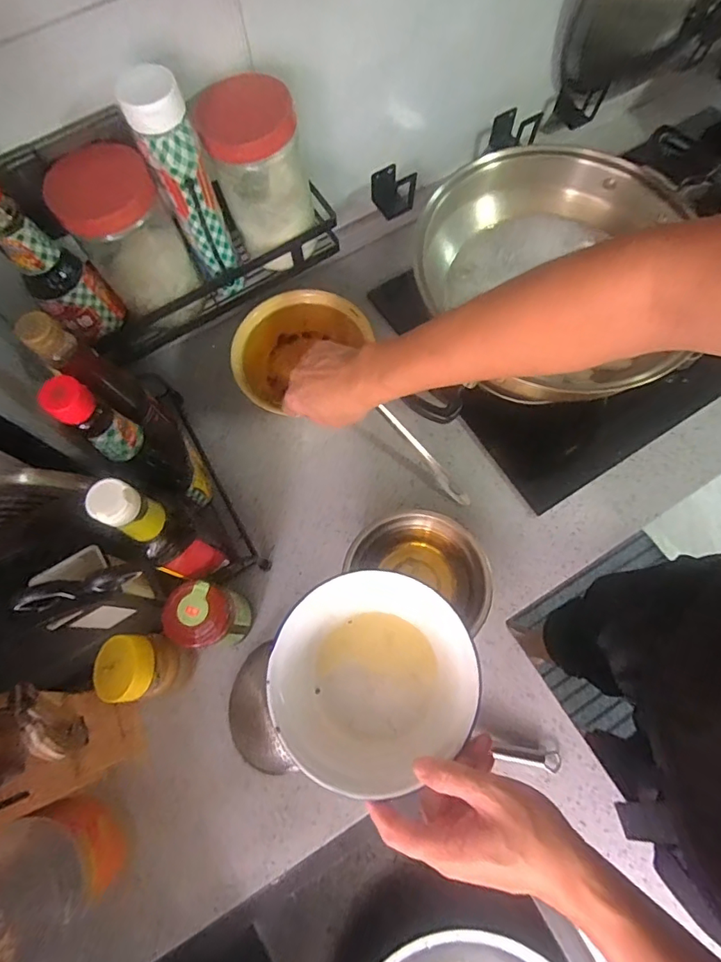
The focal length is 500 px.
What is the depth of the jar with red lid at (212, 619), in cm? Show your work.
Opposite edges: (161, 615), (253, 614)
Actual size ≈ 10.2 cm
Apparent size = √((253 − 161)² + (615 − 614)²) = 92 px
Depth = focal length × actual size ÷ apparent size = 500 × 10.2 ÷ 92 = 55.4 cm
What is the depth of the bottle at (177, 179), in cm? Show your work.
Opposite edges: (134, 66), (225, 272)
Actual size ≈ 23.5 cm
Apparent size = √((225 − 134)² + (272 − 66)²) = 225 px
Depth = focal length × actual size ÷ apparent size = 500 × 23.5 ÷ 225 = 52.2 cm
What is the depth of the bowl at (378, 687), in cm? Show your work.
Opposite edges: (372, 569), (372, 801)
Actual size ≈ 20.7 cm
Apparent size = 801 − 569 = 232 px
Depth = focal length × actual size ÷ apparent size = 500 × 20.7 ÷ 232 = 44.6 cm
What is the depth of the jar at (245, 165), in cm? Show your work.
Opposite edges: (228, 76), (295, 237)
Actual size ≈ 19.2 cm
Apparent size = √((295 − 228)² + (237 − 76)²) = 174 px
Depth = focal length × actual size ÷ apparent size = 500 × 19.2 ÷ 174 = 55.2 cm
